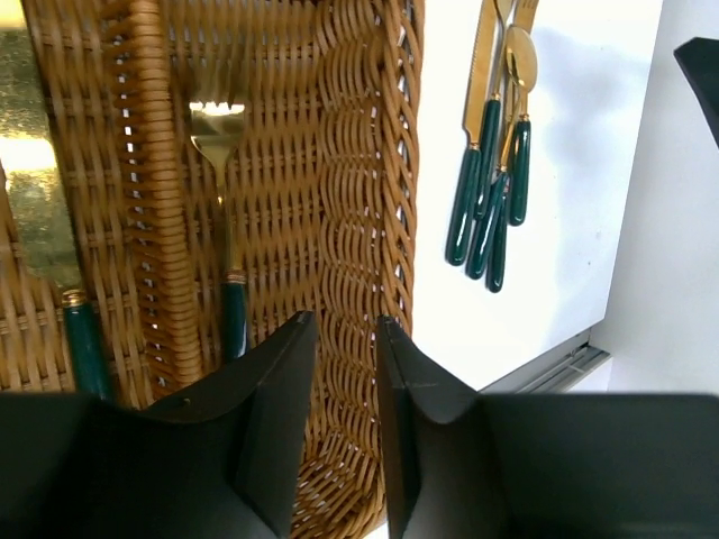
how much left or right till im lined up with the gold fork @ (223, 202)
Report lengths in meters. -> left 0.055 meters
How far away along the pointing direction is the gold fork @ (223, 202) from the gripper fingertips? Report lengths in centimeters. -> 6.6 centimeters
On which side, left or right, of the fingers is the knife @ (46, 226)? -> left
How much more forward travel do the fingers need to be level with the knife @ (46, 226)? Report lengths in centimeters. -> 2.9 centimeters
